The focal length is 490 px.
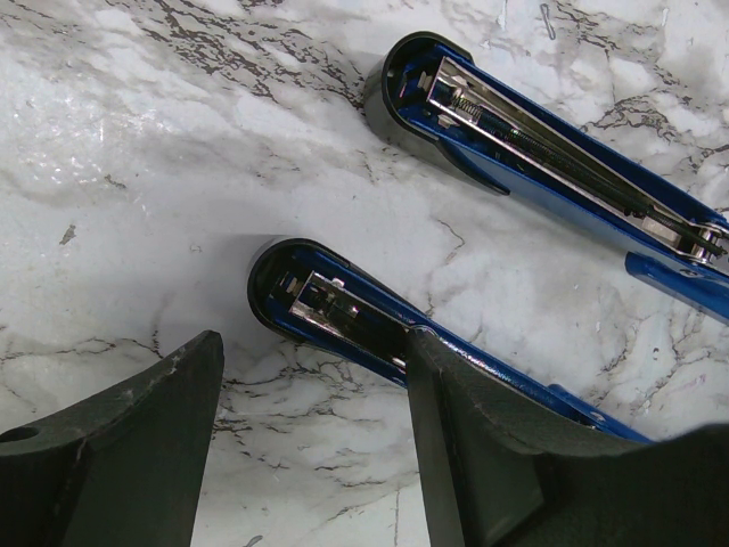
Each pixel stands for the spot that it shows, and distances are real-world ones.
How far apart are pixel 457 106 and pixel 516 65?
0.168 feet

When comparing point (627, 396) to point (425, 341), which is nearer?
point (425, 341)

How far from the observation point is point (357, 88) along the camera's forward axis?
0.16 m

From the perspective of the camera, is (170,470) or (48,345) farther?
(48,345)

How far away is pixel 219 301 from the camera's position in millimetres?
152

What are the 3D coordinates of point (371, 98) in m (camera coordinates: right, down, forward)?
(0.002, -0.052, 0.147)

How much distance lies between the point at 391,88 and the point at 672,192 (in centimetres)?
11.4

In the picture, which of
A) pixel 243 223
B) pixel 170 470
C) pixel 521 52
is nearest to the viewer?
pixel 170 470

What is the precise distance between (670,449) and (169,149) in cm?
13.7

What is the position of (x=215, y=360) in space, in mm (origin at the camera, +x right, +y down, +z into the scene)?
(-41, 24, 135)

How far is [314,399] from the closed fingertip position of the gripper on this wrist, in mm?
33

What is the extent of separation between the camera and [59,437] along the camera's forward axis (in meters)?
0.07

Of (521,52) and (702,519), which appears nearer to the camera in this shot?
(702,519)

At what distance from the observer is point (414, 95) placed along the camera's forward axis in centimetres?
13.8

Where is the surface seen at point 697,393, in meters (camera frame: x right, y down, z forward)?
(0.163, 0.059, 0.248)

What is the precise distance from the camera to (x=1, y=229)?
0.13 meters

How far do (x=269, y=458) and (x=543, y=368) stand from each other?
0.12m

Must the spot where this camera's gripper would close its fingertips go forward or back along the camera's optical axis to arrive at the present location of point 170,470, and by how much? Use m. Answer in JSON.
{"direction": "back", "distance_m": 0.052}

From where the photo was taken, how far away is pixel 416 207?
172mm

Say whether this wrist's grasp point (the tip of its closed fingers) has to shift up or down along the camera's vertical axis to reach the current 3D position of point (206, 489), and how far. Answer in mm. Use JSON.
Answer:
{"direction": "down", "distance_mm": 53}

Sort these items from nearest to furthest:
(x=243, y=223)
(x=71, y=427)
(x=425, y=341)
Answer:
(x=71, y=427) → (x=425, y=341) → (x=243, y=223)

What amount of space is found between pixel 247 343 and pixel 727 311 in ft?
0.70

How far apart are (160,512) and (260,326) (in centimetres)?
7.4

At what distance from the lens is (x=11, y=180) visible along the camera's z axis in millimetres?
126

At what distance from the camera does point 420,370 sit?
0.406 ft

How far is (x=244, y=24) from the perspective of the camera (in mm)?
140

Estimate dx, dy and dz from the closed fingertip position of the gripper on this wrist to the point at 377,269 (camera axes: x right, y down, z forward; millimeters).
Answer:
(19, -22, 22)
